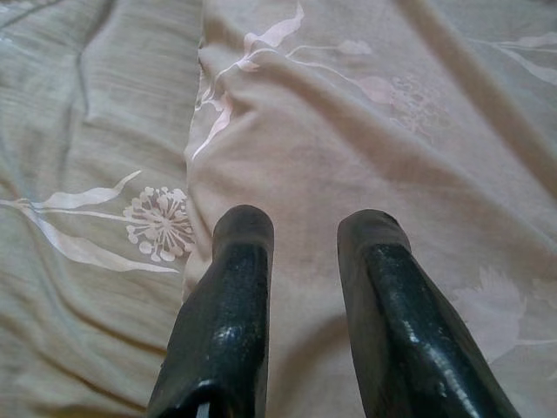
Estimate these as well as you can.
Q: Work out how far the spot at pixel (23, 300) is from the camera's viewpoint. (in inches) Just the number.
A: 8.7
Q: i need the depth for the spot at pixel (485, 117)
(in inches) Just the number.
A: 9.7
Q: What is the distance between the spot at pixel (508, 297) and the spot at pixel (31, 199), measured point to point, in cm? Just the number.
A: 31.0
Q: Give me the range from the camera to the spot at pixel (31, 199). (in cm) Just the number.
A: 24.7
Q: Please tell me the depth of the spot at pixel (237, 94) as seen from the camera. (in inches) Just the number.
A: 8.0
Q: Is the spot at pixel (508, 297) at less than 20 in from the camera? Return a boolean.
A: true
